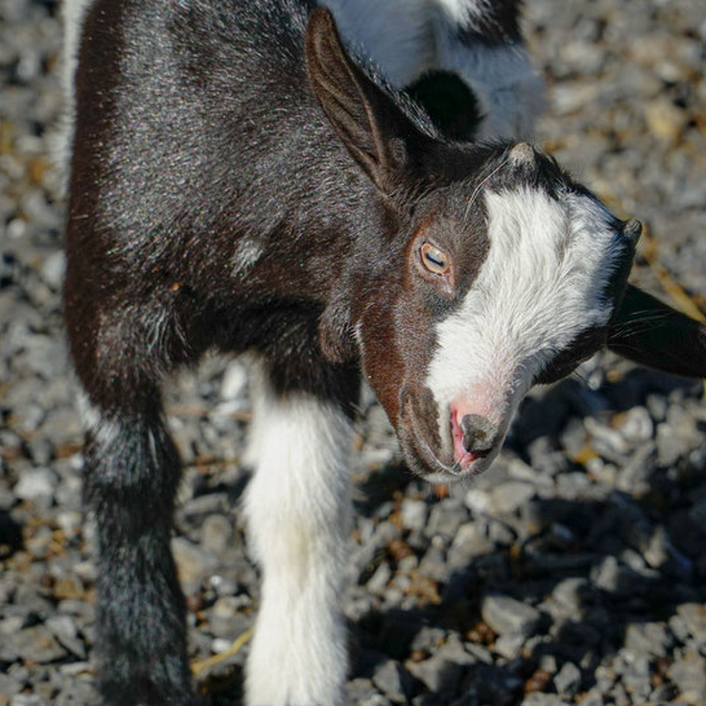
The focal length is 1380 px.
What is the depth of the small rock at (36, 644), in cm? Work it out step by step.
Edges: (14, 651), (65, 651)
Actual span ≈ 16.1 cm
Apparent span = 65 - 14 = 51 px
Depth = focal length * actual span / apparent span = 1380 * 16.1 / 51 = 435.6 cm
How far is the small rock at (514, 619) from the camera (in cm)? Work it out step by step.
Edges: (481, 604), (538, 627)
Actual span ≈ 19.7 cm
Apparent span = sqrt((538 - 481)^2 + (627 - 604)^2) = 61 px
Depth = focal length * actual span / apparent span = 1380 * 19.7 / 61 = 445.7 cm
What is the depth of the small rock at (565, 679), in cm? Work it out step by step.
Edges: (569, 661), (569, 696)
Actual span ≈ 11.0 cm
Apparent span = 696 - 661 = 35 px
Depth = focal length * actual span / apparent span = 1380 * 11.0 / 35 = 433.7 cm
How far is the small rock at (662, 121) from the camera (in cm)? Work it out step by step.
Edges: (646, 104), (679, 137)
Actual span ≈ 22.7 cm
Apparent span = sqrt((679 - 646)^2 + (137 - 104)^2) = 47 px
Depth = focal length * actual span / apparent span = 1380 * 22.7 / 47 = 666.5 cm
